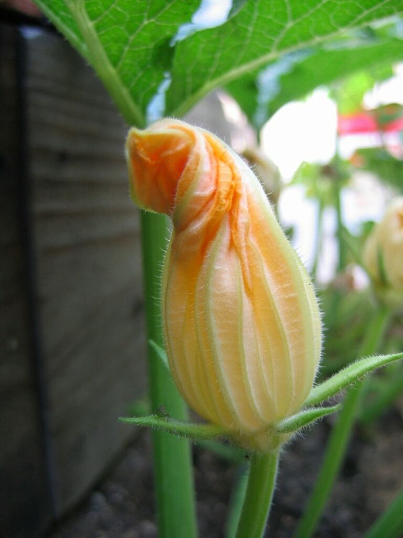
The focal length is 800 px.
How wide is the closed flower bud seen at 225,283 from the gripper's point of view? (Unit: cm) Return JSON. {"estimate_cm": 3.2}
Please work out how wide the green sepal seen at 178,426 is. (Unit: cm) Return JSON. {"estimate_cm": 0.3}
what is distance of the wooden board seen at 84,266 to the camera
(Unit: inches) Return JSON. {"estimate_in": 12.3}
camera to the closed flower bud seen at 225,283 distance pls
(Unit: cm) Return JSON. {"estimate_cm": 17.9}
